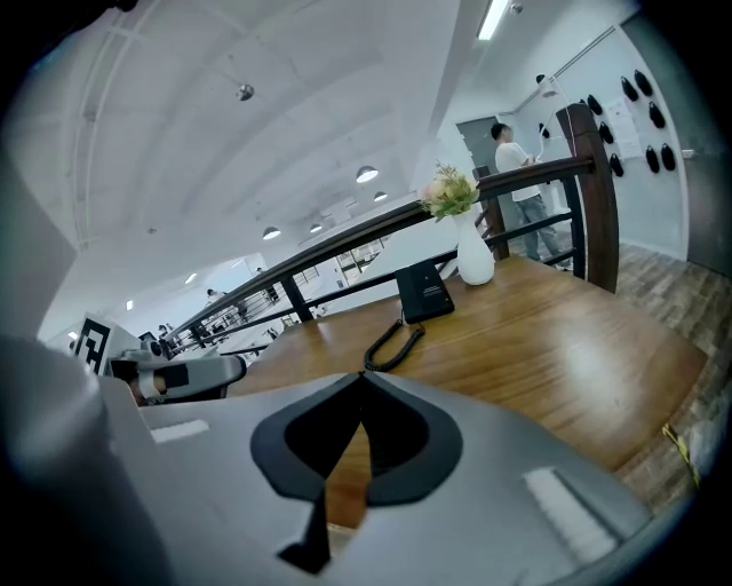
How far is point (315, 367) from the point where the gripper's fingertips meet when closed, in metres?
0.42

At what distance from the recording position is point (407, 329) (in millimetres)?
470

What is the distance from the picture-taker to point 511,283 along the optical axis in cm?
43.5

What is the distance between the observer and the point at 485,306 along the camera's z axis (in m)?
0.41

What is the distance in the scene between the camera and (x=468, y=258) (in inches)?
19.44

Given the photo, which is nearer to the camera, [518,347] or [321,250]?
[518,347]

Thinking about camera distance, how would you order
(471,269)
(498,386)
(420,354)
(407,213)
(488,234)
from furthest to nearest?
(488,234)
(407,213)
(471,269)
(420,354)
(498,386)

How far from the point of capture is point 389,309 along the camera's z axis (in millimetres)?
651

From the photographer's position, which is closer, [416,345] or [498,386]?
[498,386]

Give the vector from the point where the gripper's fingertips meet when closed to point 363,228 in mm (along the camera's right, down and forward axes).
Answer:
(-7, -335, 646)

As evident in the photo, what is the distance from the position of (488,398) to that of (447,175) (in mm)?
490

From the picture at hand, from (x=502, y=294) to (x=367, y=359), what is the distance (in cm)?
41.1

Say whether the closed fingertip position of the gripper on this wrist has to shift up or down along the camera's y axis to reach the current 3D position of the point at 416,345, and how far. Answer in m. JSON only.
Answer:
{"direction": "down", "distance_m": 0.078}

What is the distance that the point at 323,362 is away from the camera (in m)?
0.48

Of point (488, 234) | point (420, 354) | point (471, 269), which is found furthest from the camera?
point (488, 234)

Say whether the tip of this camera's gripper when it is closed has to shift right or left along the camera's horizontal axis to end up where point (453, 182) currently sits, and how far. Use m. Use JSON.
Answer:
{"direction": "right", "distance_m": 0.236}

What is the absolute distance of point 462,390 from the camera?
9.49 inches

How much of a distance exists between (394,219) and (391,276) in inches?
10.45

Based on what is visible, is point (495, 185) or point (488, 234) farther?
point (488, 234)

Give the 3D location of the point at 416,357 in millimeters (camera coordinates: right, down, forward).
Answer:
(112, 149, 361)

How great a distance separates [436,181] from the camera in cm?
40.1

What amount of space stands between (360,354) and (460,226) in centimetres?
47.9

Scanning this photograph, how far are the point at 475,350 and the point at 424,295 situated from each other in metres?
0.22

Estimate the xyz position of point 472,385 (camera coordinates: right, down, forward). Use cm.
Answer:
(17.8, 15.8, 24.1)

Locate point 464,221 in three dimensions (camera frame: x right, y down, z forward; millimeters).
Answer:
(297, -209, 459)

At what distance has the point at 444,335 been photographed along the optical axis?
0.39m

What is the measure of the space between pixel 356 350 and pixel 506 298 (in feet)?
1.44
